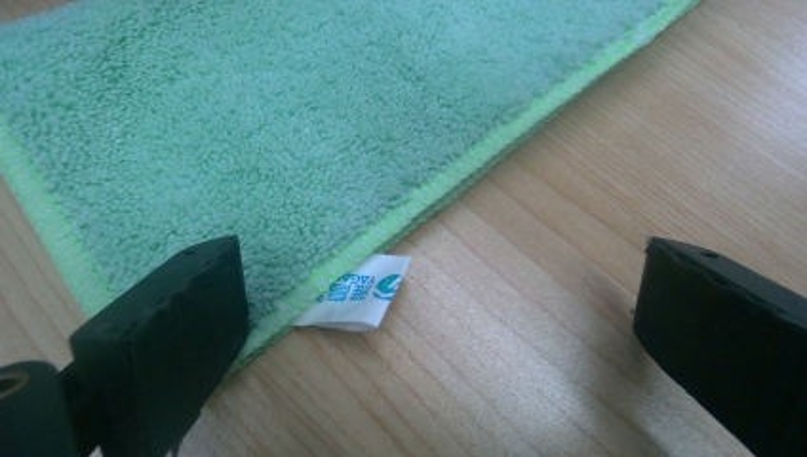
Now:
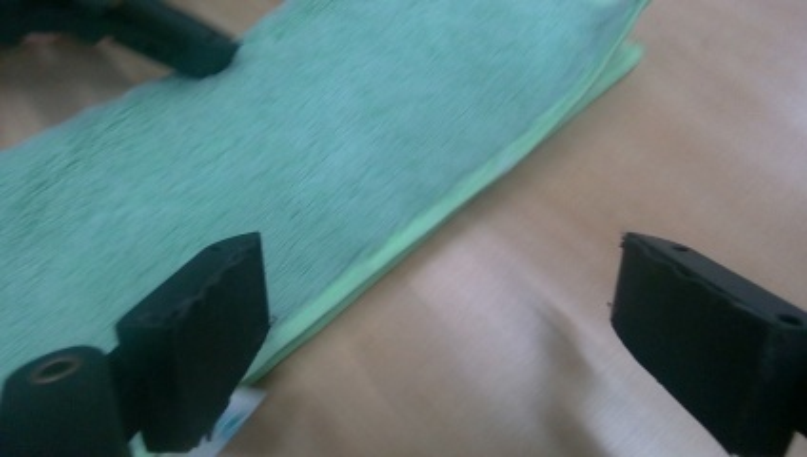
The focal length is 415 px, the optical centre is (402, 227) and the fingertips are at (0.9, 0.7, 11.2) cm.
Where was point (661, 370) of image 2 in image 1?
[692, 382]
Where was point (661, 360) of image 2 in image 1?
[691, 373]
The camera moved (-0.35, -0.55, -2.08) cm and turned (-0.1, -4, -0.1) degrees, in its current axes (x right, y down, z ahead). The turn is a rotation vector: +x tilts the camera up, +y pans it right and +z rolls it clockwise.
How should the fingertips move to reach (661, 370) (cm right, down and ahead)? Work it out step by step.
In image 1: (692, 382)
Lens distortion: small
Corrected for the turn = (692, 382) rotated by (0.1, 4, 0.1) degrees = (737, 390)
Parallax in x = 737 - 661 = 76 px
Pixels from centre = 737 - 402 = 335 px
Depth = (focal length · move right - pixels from centre · move ahead) / parallax = (415 · (-0.35) - 335 · (-2.08)) / 76 = (-145.25 - (-696.8)) / 76 = 551.55 / 76 = 7.3 cm
Right of the camera = (x - centre x) · depth / focal length = (661 - 402) · 7.3 / 415 = 4.6 cm
Down from the camera = (y - centre y) · depth / focal length = (370 - 227) · 7.3 / 415 = 2.5 cm
From the fingertips = (right, down, depth) - fingertips = (4.6, 2.5, 7.3) - (0.9, 0.7, 11.2) = (3.7, 1.8, -3.9) cm
Between the fingers? maybe
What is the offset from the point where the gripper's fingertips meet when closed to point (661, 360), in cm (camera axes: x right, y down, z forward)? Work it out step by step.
In image 1: (691, 373)
Lens distortion: small
Corrected for the turn = (691, 373) rotated by (0.1, 4, 0.1) degrees = (736, 381)
Parallax in x = 736 - 661 = 75 px
Pixels from centre = 736 - 402 = 334 px
Depth = (focal length · move right - pixels from centre · move ahead) / parallax = (415 · (-0.35) - 334 · (-2.08)) / 75 = (-145.25 - (-694.72)) / 75 = 549.47 / 75 = 7.3 cm
Right of the camera = (x - centre x) · depth / focal length = (661 - 402) · 7.3 / 415 = 4.6 cm
Down from the camera = (y - centre y) · depth / focal length = (360 - 227) · 7.3 / 415 = 2.3 cm
From the fingertips = (right, down, depth) - fingertips = (4.6, 2.3, 7.3) - (0.9, 0.7, 11.2) = (3.7, 1.6, -3.9) cm
Between the fingers? maybe
